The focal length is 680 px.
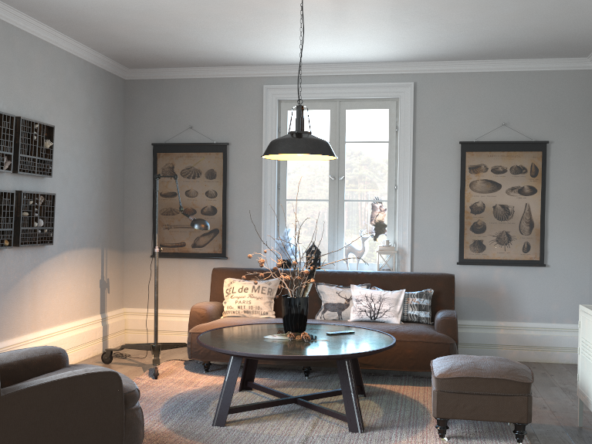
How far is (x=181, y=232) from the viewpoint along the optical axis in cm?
680

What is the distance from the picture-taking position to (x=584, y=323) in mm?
4060

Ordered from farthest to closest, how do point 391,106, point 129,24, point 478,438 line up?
1. point 391,106
2. point 129,24
3. point 478,438

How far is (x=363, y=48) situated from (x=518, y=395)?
131 inches

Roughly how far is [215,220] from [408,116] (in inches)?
82.8

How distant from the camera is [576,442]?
3.88 metres

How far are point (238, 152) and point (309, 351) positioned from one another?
10.4ft

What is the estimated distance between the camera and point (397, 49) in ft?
19.4

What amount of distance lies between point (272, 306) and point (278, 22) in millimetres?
2315

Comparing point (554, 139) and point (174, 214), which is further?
point (174, 214)

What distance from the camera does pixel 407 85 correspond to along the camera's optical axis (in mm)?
6391

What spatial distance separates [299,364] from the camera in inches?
206

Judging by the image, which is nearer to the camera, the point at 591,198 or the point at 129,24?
the point at 129,24

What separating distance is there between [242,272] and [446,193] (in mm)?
2024

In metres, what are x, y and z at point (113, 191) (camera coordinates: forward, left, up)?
(6.71, 1.77, 0.30)

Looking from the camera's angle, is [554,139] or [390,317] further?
[554,139]

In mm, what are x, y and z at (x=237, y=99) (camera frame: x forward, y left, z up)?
(6730, 571, 1196)

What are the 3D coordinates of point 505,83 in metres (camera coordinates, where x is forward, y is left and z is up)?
(6.26, -1.92, 1.26)

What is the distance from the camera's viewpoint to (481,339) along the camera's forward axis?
20.5 ft

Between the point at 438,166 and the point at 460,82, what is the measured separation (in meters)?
0.80

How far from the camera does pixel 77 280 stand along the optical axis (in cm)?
603

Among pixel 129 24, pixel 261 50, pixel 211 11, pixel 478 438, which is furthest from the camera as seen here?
pixel 261 50

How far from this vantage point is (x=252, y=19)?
512 centimetres
